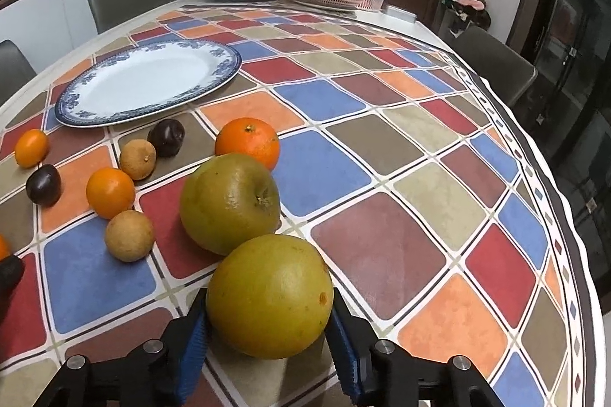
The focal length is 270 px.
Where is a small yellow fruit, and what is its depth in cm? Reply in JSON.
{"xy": [130, 238], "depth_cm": 12.0}
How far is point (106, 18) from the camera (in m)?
0.559
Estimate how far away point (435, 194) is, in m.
0.178
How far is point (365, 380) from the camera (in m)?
0.065
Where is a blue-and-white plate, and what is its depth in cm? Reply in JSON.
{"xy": [149, 79], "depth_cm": 25.4}
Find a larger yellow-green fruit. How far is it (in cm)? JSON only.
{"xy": [270, 295], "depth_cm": 8.3}
